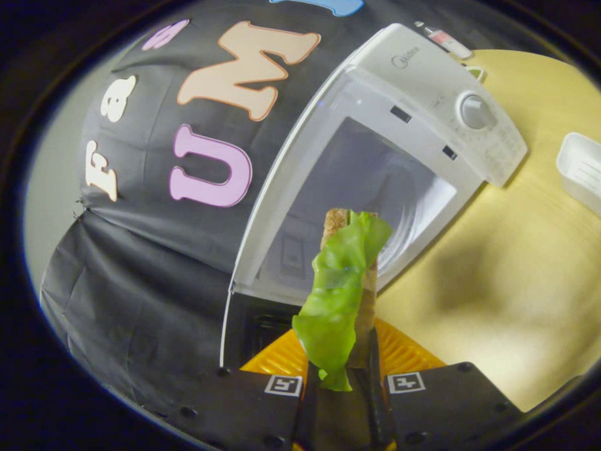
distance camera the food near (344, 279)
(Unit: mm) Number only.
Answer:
104
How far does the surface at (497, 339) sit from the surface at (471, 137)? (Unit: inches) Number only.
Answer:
9.9
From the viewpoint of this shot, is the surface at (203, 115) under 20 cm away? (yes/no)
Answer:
No.
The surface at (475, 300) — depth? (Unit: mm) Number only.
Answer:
169
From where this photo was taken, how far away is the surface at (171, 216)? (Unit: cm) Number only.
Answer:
63.6
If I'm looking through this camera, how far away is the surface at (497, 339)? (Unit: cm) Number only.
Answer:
11.4
